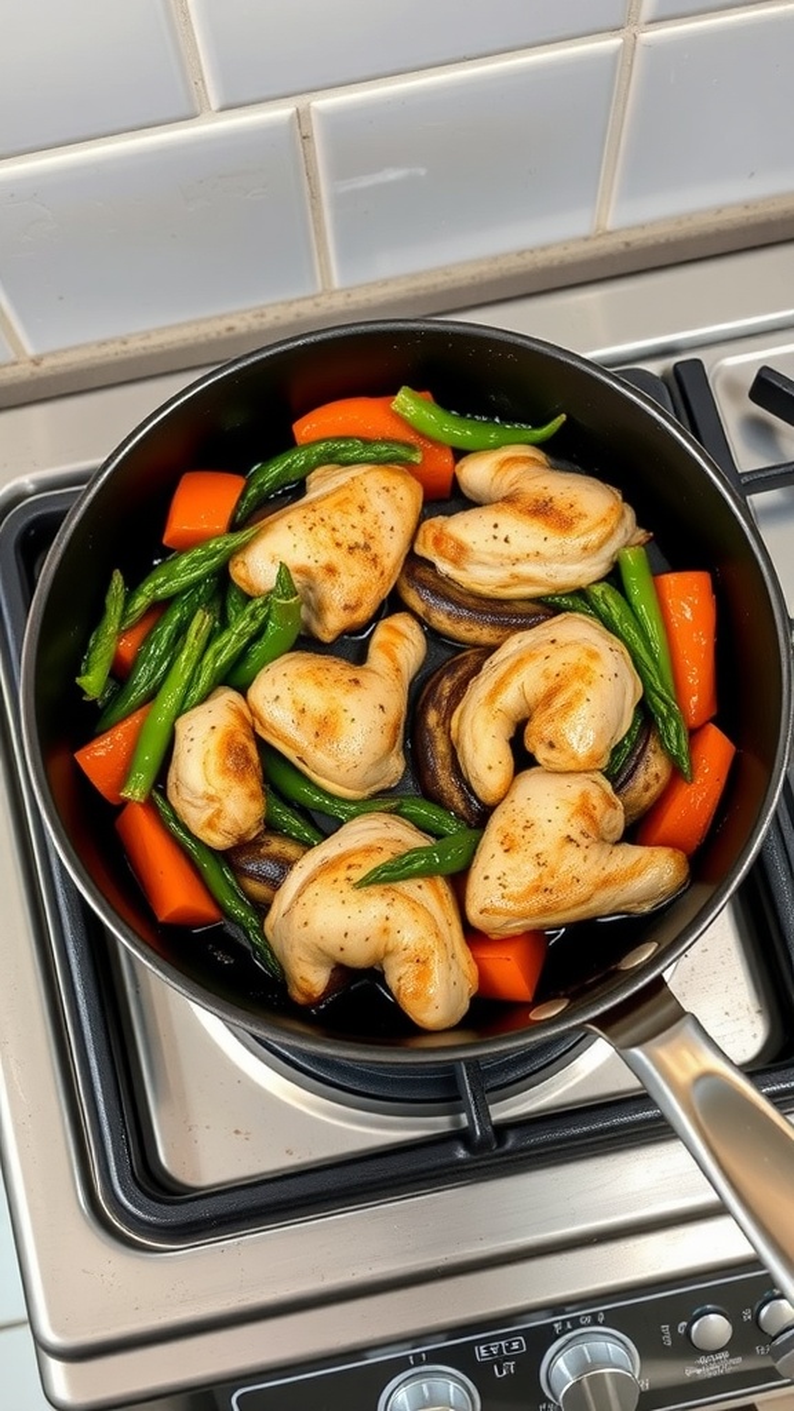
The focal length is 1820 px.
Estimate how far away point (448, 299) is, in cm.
75.0
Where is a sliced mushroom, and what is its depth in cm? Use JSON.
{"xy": [440, 737], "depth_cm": 67.8}
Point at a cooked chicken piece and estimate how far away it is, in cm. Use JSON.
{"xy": [527, 528], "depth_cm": 66.6}
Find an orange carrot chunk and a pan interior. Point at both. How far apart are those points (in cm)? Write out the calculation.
Orange carrot chunk: pixel (381, 429), depth ≈ 69.9 cm
Pan interior: pixel (254, 434), depth ≈ 70.6 cm
Gap across the image ≈ 4.9 cm
Depth gap = 70.6 - 69.9 = 0.7 cm
Total distance = √(gap across the image² + depth gap²) = √(4.9² + 0.7²) = 4.9 cm
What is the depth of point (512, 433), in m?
0.702
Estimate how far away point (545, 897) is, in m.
0.627
